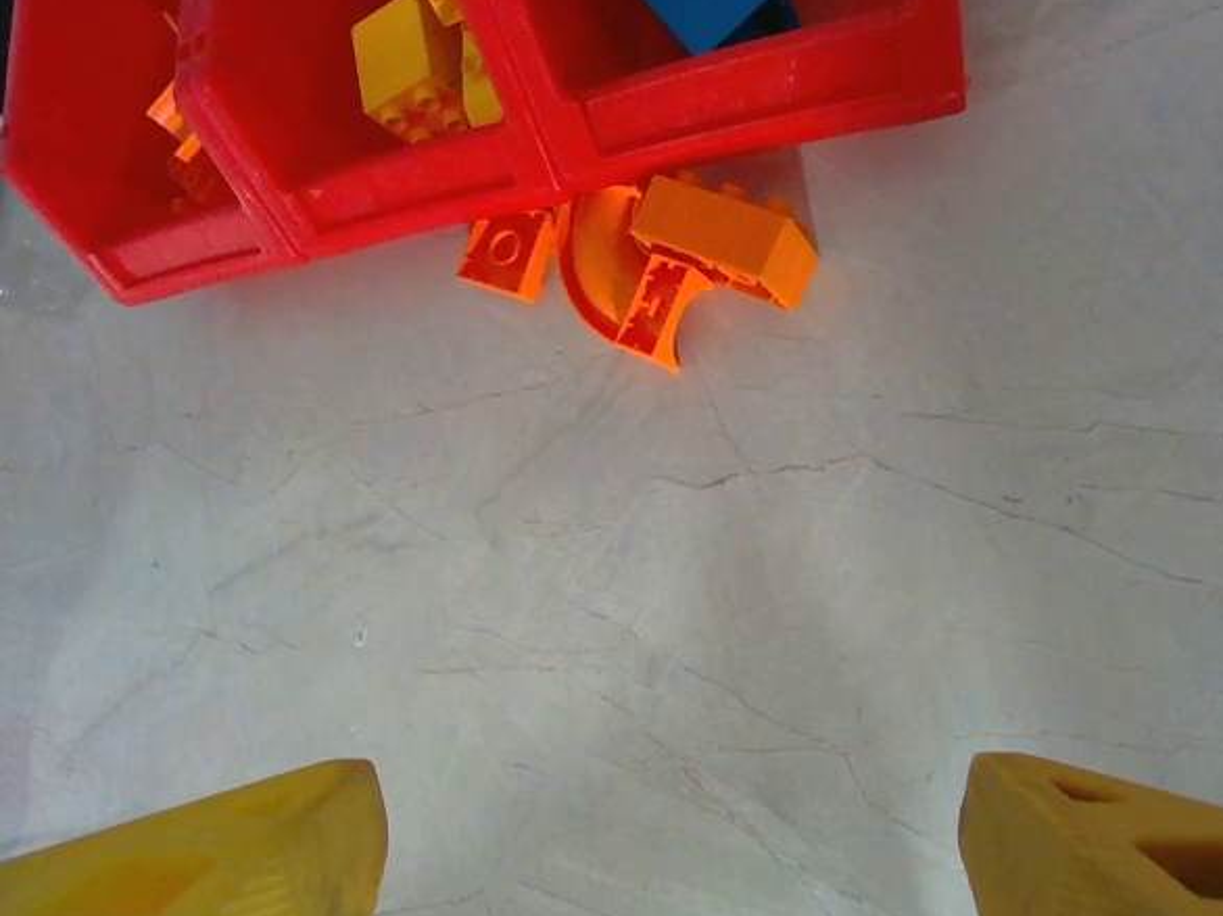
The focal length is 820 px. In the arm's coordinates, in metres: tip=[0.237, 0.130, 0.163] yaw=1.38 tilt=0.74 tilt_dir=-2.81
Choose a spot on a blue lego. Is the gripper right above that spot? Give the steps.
Blue lego: pixel (721, 21)
Going straight down, the gripper lands at: (897, 698)
Error right in the picture ≈ -0.030 m
Error up in the picture ≈ 0.194 m
Picture right, in the arm's axes = (cos(yaw), sin(yaw)) = (cos(1.38), sin(1.38)) = (0.190, 0.982)
Picture up, in the arm's axes = (-sin(yaw), cos(yaw)) = (-0.982, 0.190)
Move = error right × picture right + error up × picture up = -0.030 × (0.190, 0.982) + 0.194 × (-0.982, 0.190) = (-0.196, 0.007) m
Goal = tip + move = (0.237, 0.130) + (-0.196, 0.007) = (0.041, 0.137) m
Length of the move = √((-0.196)² + 0.007²) = 0.196 m
Lined up (within 0.02 m)? 0.196 ≥ 0.02, so no
